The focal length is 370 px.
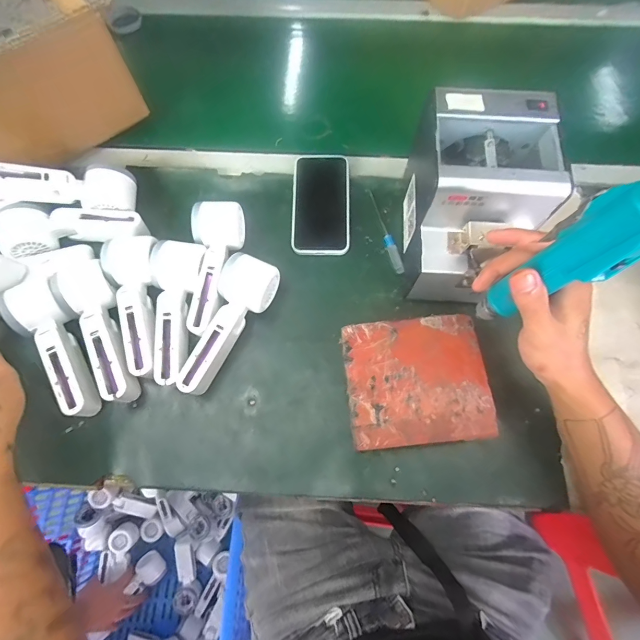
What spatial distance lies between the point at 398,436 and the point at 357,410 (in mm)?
46

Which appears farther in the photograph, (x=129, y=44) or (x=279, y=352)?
(x=129, y=44)

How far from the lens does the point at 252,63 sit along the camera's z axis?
1030mm

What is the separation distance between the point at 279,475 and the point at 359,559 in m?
0.213

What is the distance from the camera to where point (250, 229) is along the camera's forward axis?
0.488m

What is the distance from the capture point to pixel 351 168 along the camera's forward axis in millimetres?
524

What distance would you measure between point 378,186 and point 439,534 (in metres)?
0.496

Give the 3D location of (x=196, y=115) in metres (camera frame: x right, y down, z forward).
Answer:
(-0.388, -0.642, 1.170)

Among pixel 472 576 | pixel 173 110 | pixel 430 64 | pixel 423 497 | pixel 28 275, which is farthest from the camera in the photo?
pixel 173 110

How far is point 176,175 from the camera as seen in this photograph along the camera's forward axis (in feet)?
1.682

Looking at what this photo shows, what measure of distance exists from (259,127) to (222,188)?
79.6 cm

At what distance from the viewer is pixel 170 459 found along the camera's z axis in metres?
0.398

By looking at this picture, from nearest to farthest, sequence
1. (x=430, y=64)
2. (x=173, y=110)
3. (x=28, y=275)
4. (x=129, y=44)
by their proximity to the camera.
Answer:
(x=28, y=275) → (x=430, y=64) → (x=129, y=44) → (x=173, y=110)

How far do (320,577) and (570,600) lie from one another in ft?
3.010

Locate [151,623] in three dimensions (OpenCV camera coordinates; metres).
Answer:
(-0.430, 0.773, 0.949)

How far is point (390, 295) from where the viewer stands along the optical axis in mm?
462

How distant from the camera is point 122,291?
41.8cm

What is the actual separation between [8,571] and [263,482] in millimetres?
207

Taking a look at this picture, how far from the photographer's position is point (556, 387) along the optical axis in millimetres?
344

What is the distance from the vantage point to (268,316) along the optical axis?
45.1 centimetres

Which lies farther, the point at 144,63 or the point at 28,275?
the point at 144,63

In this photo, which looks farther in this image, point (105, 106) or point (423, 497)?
point (105, 106)

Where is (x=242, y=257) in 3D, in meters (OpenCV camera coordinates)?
(-0.090, -0.072, 0.433)
